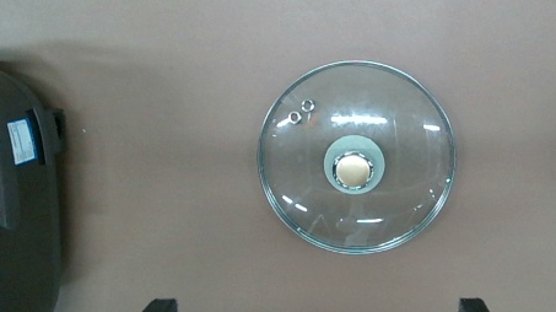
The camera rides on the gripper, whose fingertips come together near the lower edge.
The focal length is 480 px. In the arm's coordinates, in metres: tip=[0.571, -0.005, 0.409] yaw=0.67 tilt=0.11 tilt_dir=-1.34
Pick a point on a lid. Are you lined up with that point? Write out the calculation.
Lid: pixel (359, 143)
Spot straight below the gripper: (357, 116)
Offset right in the image ≈ 0.003 m
Offset up in the image ≈ -0.027 m
Image right, in the arm's axes = (cos(yaw), sin(yaw)) = (cos(0.67), sin(0.67)) = (0.784, 0.621)
Image up, in the arm's axes = (-sin(yaw), cos(yaw)) = (-0.621, 0.784)
Move = offset right × image right + offset up × image up = 0.003 × (0.784, 0.621) + (-0.027) × (-0.621, 0.784) = (0.019, -0.019) m
Target = tip + move = (0.571, -0.005) + (0.019, -0.019) = (0.590, -0.024) m
Distance to move = √(0.019² + (-0.019)²) = 0.027 m
Lined up (within 0.02 m)? 0.027 ≥ 0.02, so no
